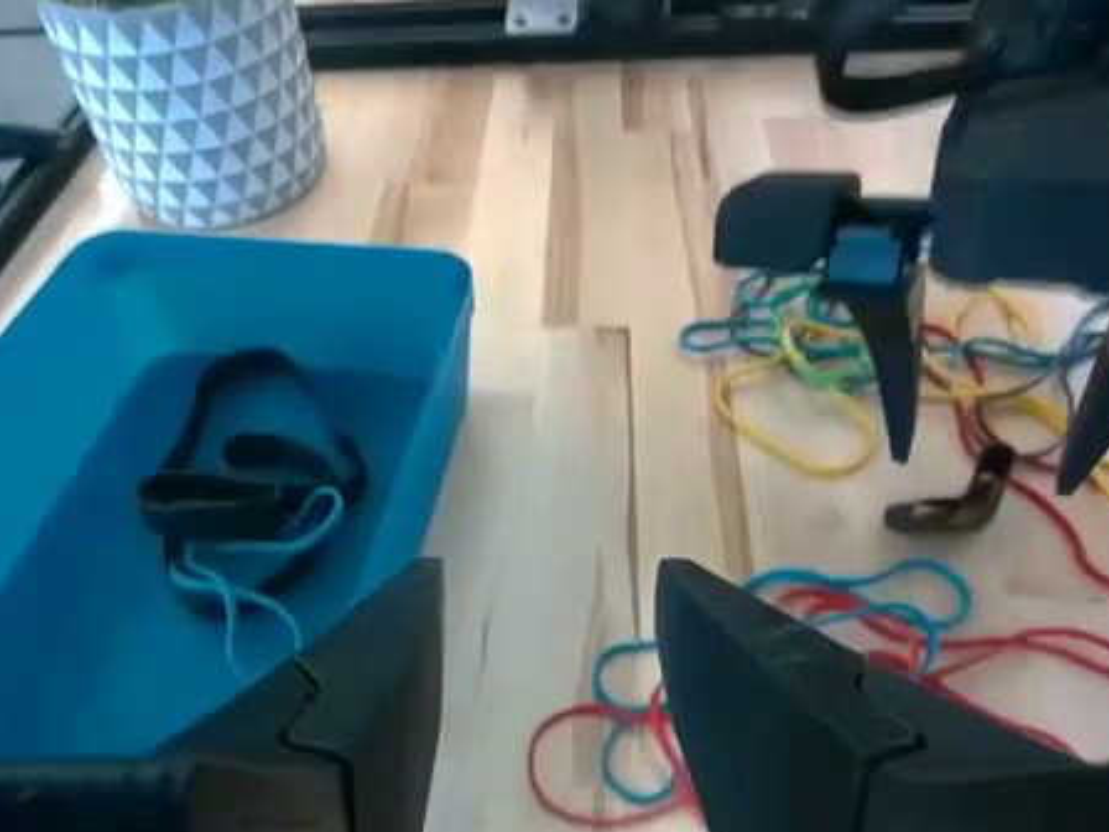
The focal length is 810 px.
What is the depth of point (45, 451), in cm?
34.7
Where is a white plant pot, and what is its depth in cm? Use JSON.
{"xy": [189, 75], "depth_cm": 40.3}
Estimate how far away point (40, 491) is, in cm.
34.5
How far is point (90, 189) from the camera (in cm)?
51.2
